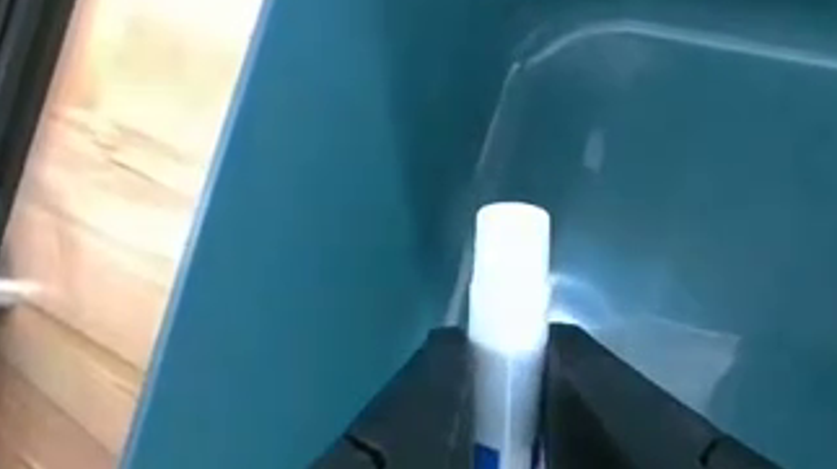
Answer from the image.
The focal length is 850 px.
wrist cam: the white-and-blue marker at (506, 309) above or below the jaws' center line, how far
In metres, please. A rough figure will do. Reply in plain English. The up/down offset of the white-and-blue marker at (506, 309) from the tool axis, in the gripper's own frame, is 0.01 m up.
